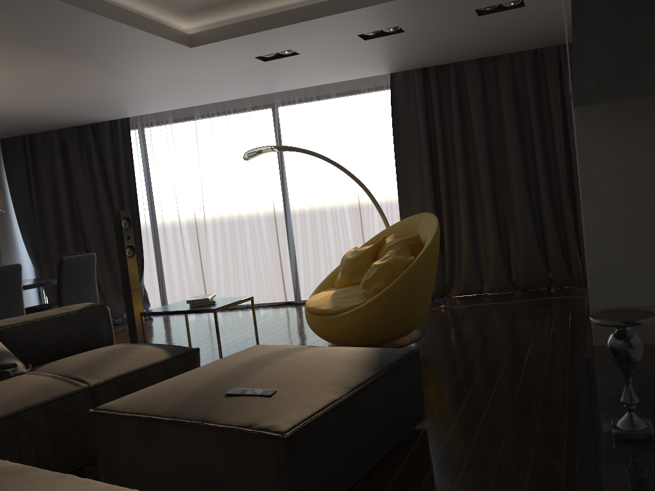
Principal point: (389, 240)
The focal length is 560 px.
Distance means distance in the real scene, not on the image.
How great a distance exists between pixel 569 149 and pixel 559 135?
22 centimetres

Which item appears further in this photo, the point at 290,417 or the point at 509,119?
the point at 509,119

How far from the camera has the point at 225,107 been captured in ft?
22.9

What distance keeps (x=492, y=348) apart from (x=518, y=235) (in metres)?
2.23

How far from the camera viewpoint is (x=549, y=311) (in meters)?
5.03

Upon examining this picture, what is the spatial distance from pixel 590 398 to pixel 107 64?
440 cm

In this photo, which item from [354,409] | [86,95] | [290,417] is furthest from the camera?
[86,95]

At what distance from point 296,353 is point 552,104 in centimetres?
418

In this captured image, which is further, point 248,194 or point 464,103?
point 248,194

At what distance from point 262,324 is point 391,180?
7.17 ft

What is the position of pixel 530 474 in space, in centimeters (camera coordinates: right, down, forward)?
(55, 91, 218)

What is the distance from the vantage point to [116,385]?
282cm

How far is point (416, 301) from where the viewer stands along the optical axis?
13.4ft

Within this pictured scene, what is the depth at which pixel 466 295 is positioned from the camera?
249 inches

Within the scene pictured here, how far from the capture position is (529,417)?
107 inches

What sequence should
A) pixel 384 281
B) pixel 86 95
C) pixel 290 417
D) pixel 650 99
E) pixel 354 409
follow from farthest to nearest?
pixel 86 95 > pixel 384 281 > pixel 650 99 > pixel 354 409 > pixel 290 417

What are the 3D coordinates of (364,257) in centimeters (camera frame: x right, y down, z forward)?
(-21, 15, 475)

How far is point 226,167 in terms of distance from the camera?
23.1ft

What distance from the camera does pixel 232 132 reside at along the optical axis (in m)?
6.97

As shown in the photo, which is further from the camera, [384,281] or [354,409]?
[384,281]

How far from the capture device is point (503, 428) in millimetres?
2629

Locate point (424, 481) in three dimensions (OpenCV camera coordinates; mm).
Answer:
(137, 951, 2212)

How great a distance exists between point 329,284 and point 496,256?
195 centimetres
